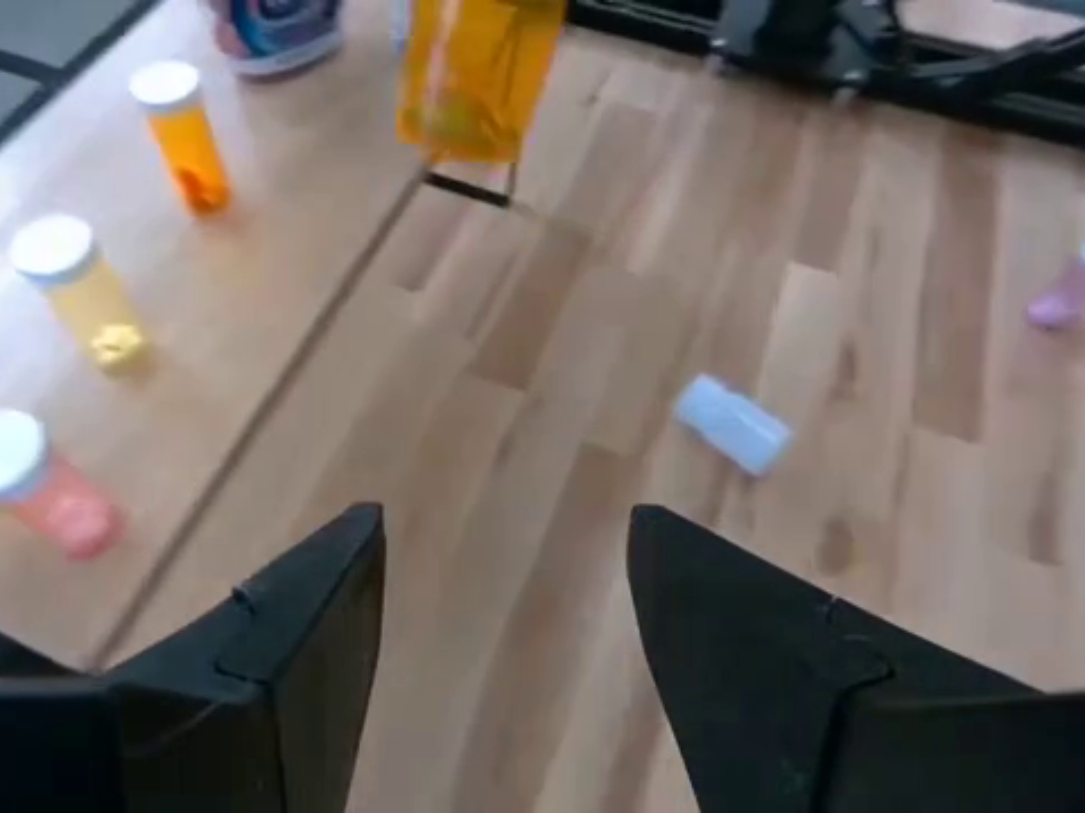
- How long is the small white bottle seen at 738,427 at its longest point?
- roughly 6.1 cm
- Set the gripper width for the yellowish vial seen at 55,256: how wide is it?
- roughly 2.4 cm
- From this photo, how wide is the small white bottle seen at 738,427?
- roughly 3.3 cm
